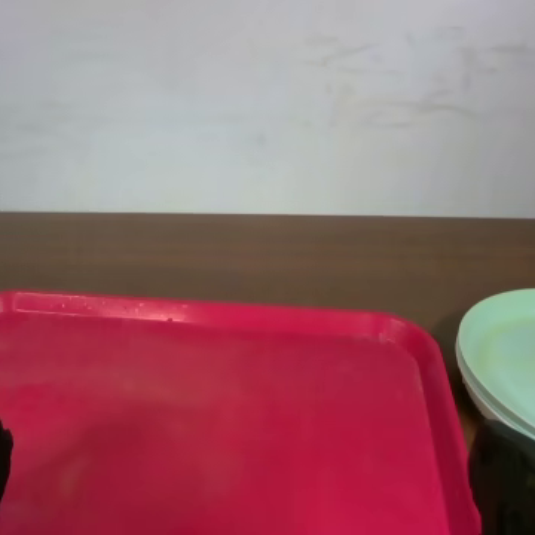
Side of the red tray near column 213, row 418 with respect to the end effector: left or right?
left
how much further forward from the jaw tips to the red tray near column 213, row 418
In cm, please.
approximately 18.3 cm
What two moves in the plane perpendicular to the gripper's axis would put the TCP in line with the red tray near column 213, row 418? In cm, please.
1.7 cm left and 15.9 cm down
